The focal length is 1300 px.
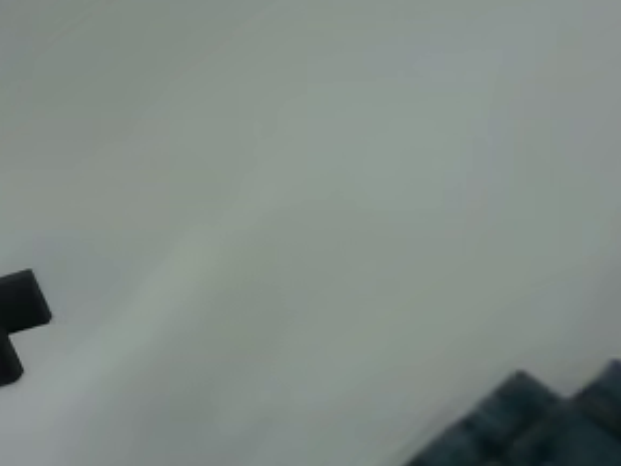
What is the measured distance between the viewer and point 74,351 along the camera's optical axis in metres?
0.567

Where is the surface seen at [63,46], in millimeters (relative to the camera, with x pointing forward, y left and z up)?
(711, 137, 104)

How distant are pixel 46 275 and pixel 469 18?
22.6 cm

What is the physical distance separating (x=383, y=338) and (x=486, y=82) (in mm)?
120

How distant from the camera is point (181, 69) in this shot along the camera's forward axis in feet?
2.114

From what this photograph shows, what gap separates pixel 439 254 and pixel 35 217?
23.0 centimetres

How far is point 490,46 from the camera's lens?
1.799ft

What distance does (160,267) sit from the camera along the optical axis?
0.571 metres

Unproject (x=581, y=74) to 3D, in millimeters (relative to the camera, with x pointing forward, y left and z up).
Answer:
(516, -103, 61)

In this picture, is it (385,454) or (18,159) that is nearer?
(385,454)

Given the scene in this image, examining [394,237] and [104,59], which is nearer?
[394,237]

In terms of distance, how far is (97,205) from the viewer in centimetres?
61.6

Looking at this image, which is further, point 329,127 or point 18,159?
point 18,159

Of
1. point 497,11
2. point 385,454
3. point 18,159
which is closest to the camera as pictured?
point 385,454

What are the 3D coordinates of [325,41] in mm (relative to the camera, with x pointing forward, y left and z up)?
(602, -7, 88)

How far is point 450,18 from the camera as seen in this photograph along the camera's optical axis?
0.570 metres

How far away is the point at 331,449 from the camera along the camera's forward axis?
0.472 meters

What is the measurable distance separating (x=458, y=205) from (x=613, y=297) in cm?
7.8

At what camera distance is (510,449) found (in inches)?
16.31

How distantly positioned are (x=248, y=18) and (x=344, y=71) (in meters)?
0.081

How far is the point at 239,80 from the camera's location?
618 mm

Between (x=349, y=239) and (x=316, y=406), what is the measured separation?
0.075 meters

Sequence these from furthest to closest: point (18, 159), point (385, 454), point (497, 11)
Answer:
point (18, 159), point (497, 11), point (385, 454)
